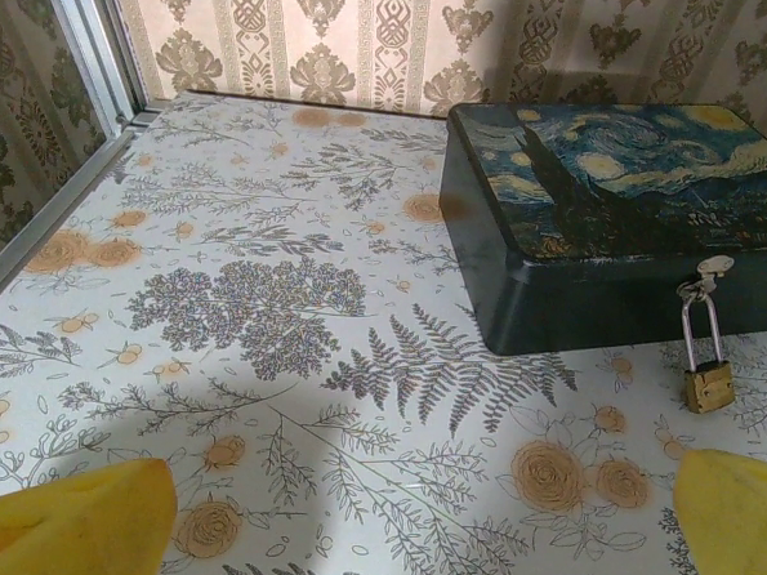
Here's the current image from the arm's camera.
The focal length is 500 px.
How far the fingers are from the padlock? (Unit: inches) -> 10.7 in
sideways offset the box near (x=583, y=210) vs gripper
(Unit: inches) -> 3.9 in to the right
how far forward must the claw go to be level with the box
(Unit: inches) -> 8.8 in
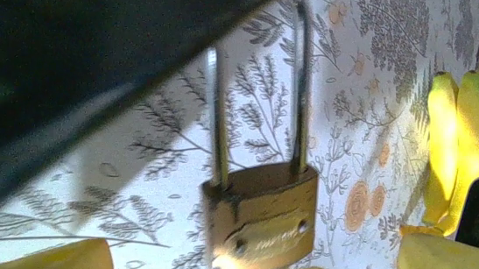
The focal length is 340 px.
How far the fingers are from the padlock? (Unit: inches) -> 0.6 in
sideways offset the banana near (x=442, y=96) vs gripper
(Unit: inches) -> 7.5 in to the right
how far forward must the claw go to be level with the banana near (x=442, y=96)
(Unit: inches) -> 9.7 in
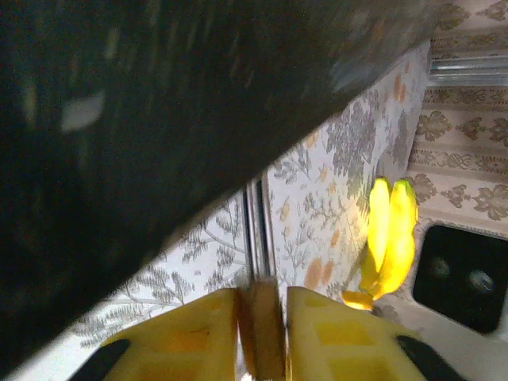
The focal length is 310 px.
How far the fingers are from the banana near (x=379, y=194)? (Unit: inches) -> 13.7 in
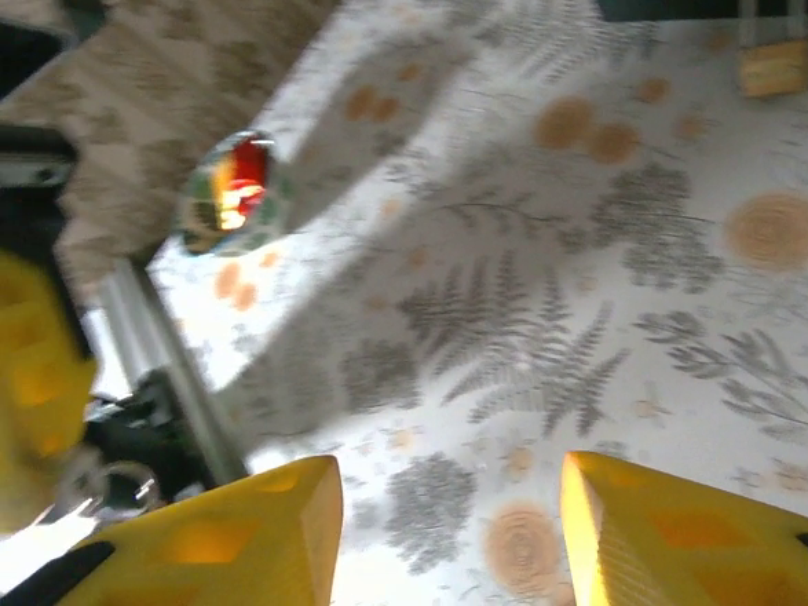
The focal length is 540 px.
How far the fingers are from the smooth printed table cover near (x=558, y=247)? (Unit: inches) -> 9.4 in
